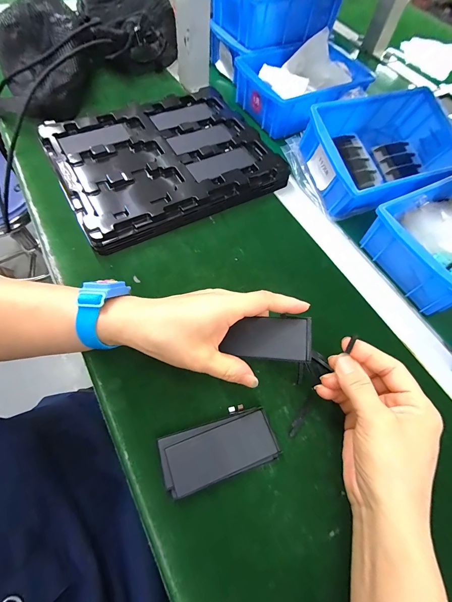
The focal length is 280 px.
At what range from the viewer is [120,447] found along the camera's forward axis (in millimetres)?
242

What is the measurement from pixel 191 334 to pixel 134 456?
0.386 feet

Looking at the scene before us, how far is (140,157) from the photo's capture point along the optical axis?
384mm

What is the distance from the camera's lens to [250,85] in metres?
0.448

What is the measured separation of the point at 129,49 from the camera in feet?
1.490

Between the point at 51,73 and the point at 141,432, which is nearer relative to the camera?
the point at 141,432

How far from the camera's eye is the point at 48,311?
24.1cm

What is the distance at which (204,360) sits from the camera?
9.06 inches

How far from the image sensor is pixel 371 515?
0.187 metres

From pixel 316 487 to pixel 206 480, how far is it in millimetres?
96

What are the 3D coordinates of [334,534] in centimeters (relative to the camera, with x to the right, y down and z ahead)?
(8.7, 18.8, 22.7)

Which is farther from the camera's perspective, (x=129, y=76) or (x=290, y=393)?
(x=129, y=76)

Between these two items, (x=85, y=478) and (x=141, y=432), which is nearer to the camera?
(x=141, y=432)

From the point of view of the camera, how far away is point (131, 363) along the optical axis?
272 mm

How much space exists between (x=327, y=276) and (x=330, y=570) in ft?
0.894

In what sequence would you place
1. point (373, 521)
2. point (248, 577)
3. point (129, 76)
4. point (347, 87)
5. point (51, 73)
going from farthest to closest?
point (129, 76) → point (347, 87) → point (51, 73) → point (248, 577) → point (373, 521)

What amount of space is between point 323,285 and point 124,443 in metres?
0.264

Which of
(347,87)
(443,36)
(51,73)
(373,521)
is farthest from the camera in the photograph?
(443,36)

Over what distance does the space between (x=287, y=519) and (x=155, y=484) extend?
0.111m

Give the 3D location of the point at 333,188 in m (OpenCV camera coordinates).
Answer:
(0.142, -0.149, 0.373)

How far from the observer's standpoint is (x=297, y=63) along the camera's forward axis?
19.23 inches

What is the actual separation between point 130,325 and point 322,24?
2.030ft

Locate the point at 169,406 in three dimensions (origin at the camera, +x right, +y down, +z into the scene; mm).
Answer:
(-52, 97, 260)
